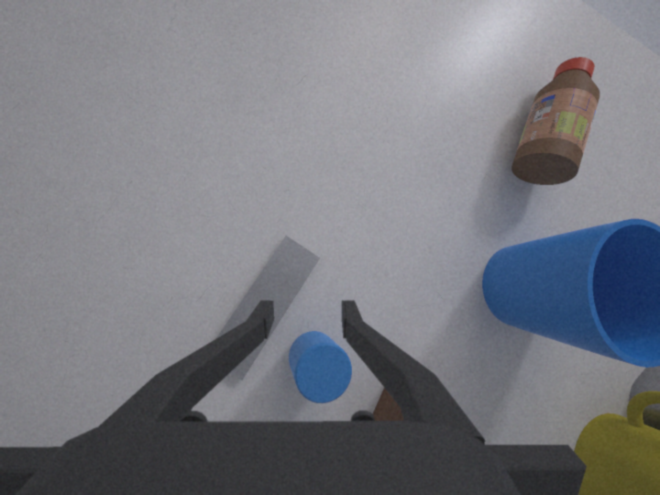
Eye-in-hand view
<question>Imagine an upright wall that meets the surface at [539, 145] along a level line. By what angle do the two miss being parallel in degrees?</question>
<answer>29°.</answer>
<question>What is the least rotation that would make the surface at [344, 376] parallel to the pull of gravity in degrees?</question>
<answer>90°.</answer>
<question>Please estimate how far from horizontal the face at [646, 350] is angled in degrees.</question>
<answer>86°.</answer>
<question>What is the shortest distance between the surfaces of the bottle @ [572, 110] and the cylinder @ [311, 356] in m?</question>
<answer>0.226 m.</answer>
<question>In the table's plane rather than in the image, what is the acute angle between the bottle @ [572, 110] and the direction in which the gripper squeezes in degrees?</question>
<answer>66°.</answer>
